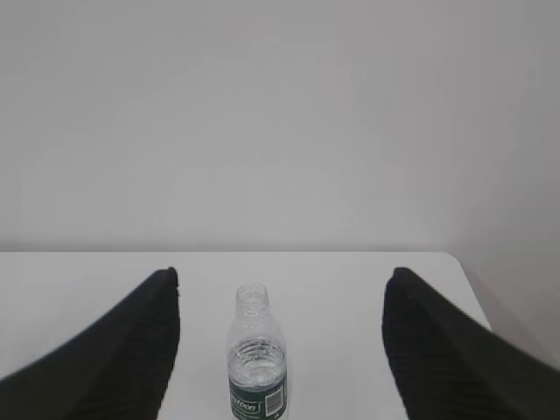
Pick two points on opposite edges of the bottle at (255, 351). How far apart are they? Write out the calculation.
Actual size ≈ 5.7 cm
Edge pixels: (227, 353), (285, 350)
Size in pixels = √((285 - 227)² + (353 - 350)²) = 58 px
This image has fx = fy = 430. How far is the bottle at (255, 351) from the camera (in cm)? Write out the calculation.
Distance = focal length × actual size / size in pixels = 430 × 5.7 / 58 = 42.3 cm
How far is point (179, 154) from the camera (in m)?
0.650
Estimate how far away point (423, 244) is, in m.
0.708
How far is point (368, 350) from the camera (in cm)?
54.1
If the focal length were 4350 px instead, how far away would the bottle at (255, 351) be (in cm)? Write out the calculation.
Distance = focal length × actual size / size in pixels = 4350 × 5.7 / 58 = 427.5 cm
